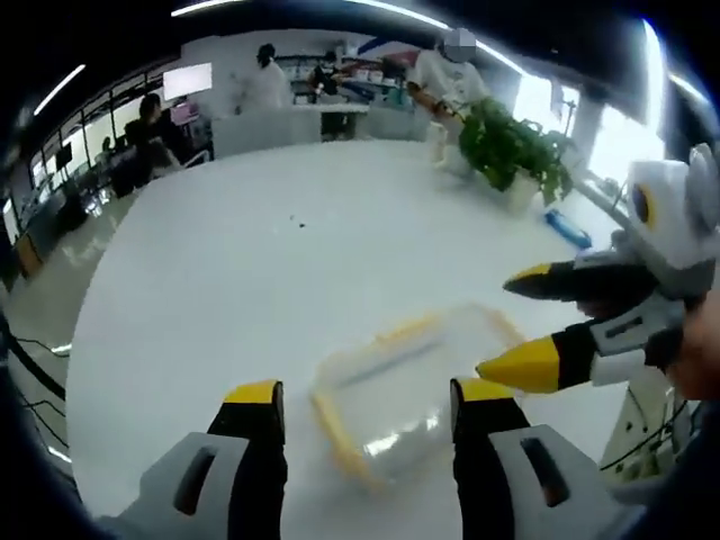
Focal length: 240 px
1. If you measured straight from the spot at pixel (390, 125) to the white table @ (225, 270) with a ruler, what would you get? Tell me briefly.
roughly 299.1 centimeters
2. How far does the camera sit from the spot at pixel (389, 332)? Tell me briefly.
Its depth is about 26.6 centimeters.
3. Distance of the spot at pixel (444, 153) relative to the spot at pixel (539, 241)? Tell me briefly.
It comes to 46.7 centimeters.
4. Quick one: depth of the white table @ (225, 270)? Tell me briefly.
30.7 centimeters from the camera.
5. Tell me: the spot at pixel (416, 231) or the spot at pixel (390, 125), which is nearer the camera? Tell me briefly.
the spot at pixel (416, 231)
6. What's the distance to the spot at pixel (497, 165) from the camera position? Tell me briefly.
It's roughly 52.7 centimeters from the lens.
7. Please report the distance between the lens and the spot at pixel (403, 144). Tell me briefly.
I'd say 96.5 centimeters.
